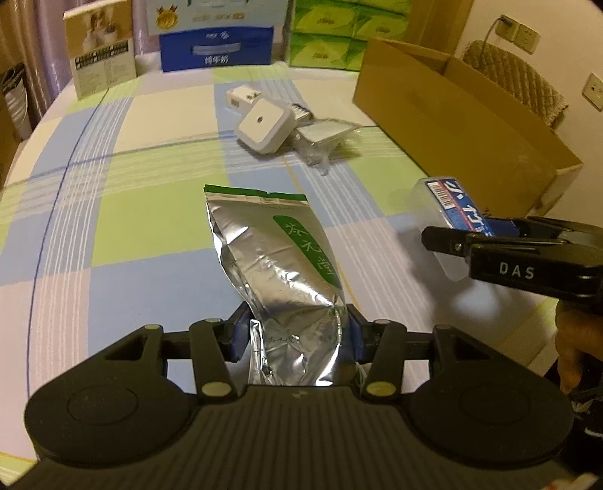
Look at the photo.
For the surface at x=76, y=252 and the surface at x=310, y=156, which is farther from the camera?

The surface at x=310, y=156

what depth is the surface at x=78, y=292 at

About 184mm

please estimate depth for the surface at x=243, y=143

About 332mm

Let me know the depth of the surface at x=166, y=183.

About 274mm

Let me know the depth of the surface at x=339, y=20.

About 437mm

